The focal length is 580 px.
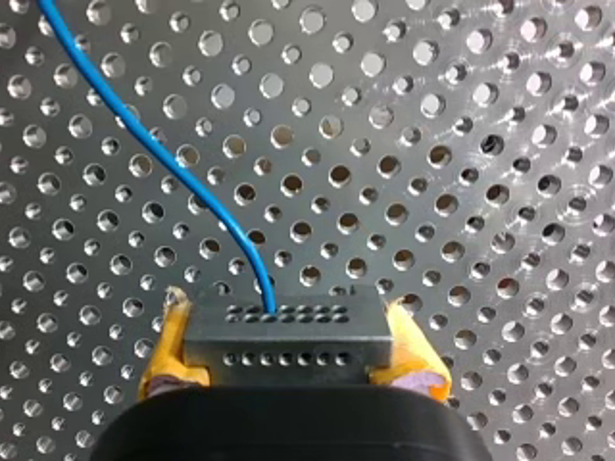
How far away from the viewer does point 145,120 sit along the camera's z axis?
0.234 metres

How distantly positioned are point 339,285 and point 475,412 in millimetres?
87

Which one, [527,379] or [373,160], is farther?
[527,379]

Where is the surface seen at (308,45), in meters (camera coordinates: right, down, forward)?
(0.000, -0.072, 0.227)

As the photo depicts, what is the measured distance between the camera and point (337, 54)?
0.747 feet

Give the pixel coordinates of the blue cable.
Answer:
(156, 150)

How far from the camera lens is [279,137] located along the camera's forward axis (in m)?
0.237

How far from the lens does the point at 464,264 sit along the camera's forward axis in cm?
24.7

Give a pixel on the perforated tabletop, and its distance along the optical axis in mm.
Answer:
(491, 193), 246 mm

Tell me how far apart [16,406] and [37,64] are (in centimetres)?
15.7

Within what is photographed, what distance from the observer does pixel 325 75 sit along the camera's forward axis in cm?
23.1

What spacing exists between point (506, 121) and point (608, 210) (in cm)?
5.6

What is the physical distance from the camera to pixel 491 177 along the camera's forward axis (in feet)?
0.783

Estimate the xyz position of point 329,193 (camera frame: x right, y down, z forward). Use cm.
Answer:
(0.9, -1.6, 24.1)

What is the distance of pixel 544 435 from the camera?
0.874 ft

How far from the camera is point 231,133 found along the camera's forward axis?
235mm

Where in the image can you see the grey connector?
(287, 348)

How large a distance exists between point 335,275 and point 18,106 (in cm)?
14.9

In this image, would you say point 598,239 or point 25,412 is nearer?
point 598,239

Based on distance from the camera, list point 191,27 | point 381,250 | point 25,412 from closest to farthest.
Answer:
1. point 191,27
2. point 381,250
3. point 25,412
